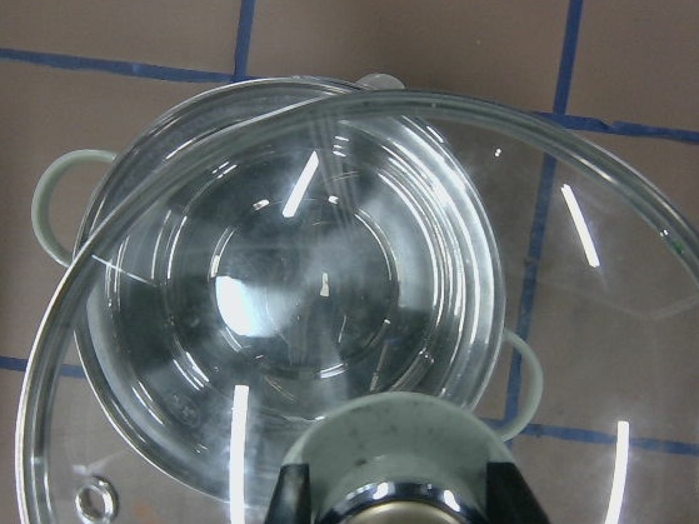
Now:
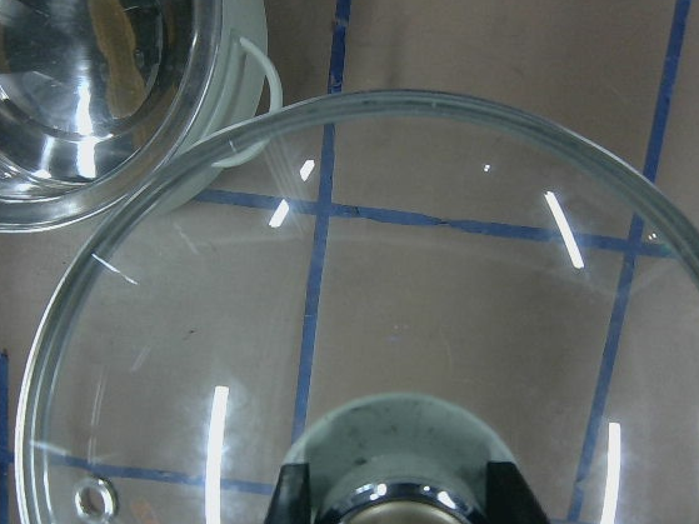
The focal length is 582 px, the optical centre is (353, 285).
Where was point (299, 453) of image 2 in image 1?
moved
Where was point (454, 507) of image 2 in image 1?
moved
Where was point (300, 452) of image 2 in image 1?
moved
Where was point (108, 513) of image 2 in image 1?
moved
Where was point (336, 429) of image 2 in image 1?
moved
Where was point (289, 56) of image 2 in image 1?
hidden
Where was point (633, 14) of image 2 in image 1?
out of view
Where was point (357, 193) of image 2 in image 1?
[541, 411]
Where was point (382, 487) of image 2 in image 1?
moved
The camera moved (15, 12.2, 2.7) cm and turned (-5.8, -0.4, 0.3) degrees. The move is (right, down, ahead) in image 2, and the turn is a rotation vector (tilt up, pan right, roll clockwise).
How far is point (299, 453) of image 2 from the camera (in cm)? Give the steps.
In image 1: it moved, so can't triangulate
Estimated depth ≈ 15.4 cm
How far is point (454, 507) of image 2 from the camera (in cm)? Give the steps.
In image 1: it moved, so can't triangulate
Estimated depth ≈ 13.1 cm
